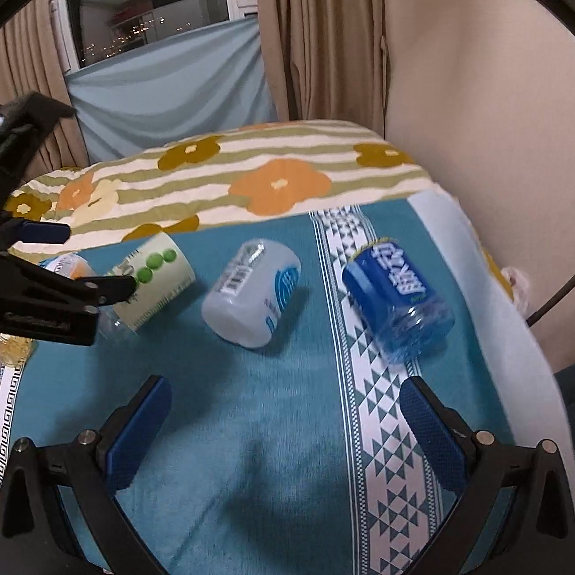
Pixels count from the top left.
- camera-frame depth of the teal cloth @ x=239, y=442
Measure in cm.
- Around 18.4 cm.
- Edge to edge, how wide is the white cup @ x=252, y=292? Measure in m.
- Around 0.057 m.
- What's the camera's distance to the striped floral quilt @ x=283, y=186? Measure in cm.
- Around 70.7 cm.
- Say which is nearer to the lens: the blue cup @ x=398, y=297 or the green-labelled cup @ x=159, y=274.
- The blue cup.
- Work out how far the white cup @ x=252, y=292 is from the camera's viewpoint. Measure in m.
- Around 0.194 m.
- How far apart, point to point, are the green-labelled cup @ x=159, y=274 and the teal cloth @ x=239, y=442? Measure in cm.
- Around 15.7 cm.
